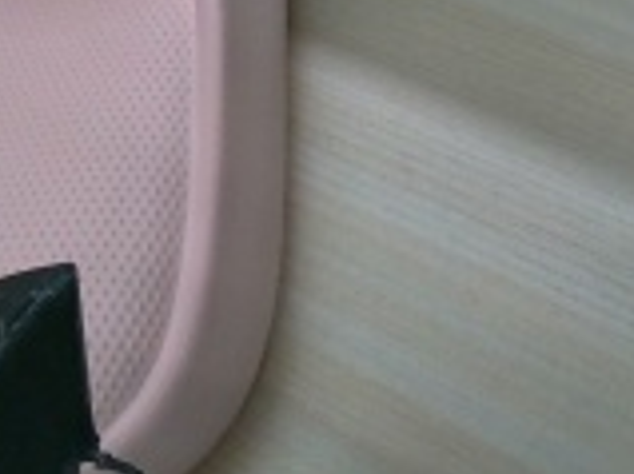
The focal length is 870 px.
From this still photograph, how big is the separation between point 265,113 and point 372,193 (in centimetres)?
2.7

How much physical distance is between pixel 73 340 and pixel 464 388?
8.7 centimetres

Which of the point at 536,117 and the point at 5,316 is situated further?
the point at 536,117

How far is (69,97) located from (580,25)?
0.340ft

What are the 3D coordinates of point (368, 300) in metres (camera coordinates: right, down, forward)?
(0.010, 0.012, 0.168)

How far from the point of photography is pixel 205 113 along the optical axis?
0.518 feet

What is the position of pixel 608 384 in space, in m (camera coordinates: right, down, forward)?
(0.053, 0.027, 0.153)

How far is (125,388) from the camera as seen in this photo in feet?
0.47

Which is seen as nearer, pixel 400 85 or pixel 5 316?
pixel 5 316

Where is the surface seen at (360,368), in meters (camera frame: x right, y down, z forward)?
(0.009, 0.025, 0.164)

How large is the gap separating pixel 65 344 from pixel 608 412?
0.10m

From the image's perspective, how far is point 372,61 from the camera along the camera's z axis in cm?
18.6

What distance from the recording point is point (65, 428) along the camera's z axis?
8.8 cm

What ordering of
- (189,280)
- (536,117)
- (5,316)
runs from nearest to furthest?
(5,316)
(189,280)
(536,117)

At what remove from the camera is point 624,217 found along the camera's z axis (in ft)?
0.53

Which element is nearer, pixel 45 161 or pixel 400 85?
pixel 45 161

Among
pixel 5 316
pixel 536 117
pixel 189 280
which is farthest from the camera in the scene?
pixel 536 117

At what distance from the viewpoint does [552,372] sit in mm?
156

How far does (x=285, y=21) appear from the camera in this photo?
193mm

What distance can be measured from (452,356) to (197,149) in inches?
2.37

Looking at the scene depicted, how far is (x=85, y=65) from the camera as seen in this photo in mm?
166

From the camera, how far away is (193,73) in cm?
16.2
